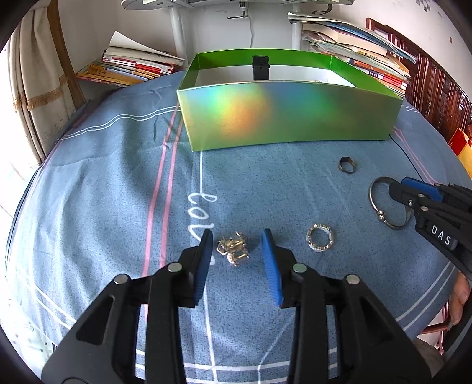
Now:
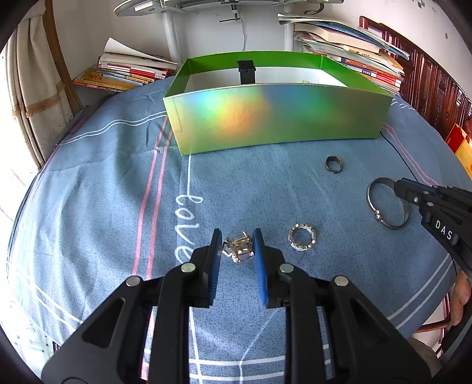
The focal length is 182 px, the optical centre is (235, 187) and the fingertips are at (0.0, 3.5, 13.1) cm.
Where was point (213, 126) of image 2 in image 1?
[226, 122]
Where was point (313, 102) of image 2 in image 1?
[324, 102]
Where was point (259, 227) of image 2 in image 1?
[273, 227]
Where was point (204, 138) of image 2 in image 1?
[217, 134]
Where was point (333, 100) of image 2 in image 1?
[344, 101]
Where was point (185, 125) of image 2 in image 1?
[198, 120]
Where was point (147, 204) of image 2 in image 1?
[157, 202]
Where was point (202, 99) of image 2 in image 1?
[215, 94]
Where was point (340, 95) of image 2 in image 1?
[350, 96]
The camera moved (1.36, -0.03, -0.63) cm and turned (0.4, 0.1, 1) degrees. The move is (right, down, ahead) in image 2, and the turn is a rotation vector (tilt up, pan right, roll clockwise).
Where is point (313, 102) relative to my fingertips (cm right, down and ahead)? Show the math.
In image 1: (324, 102)
Lens distortion: too large to triangulate
Depth ≈ 15.9 cm
Right of the camera ≈ 7.9 cm
Down from the camera ≈ -8.6 cm
Offset = (right, down, depth) - fingertips = (7.9, -8.6, 15.9) - (0.0, 3.5, 13.1) = (7.9, -12.1, 2.8) cm
If I closed now, would that point be between the fingertips? no
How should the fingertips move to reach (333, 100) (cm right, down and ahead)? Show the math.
In image 1: (344, 101)
Lens distortion: too large to triangulate
Depth ≈ 15.6 cm
Right of the camera ≈ 10.4 cm
Down from the camera ≈ -9.2 cm
Offset = (right, down, depth) - fingertips = (10.4, -9.2, 15.6) - (0.0, 3.5, 13.1) = (10.4, -12.7, 2.5) cm
If I closed now, would that point be between the fingertips? no
